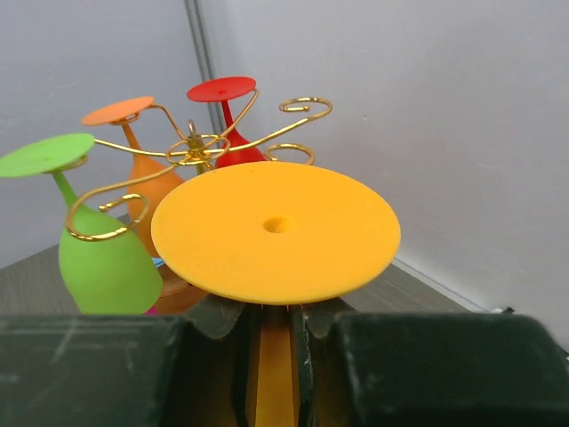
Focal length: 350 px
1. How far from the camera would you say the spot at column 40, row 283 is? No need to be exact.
0.67 meters or so.
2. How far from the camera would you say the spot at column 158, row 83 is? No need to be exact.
0.82 meters or so.
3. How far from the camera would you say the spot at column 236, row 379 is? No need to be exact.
0.07 meters or so.
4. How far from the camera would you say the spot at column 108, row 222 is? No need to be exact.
0.32 meters or so.
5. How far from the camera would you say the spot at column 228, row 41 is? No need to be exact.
0.77 meters or so.
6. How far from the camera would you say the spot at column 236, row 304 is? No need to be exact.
0.09 meters or so.
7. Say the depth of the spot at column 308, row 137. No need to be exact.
0.69 meters or so.
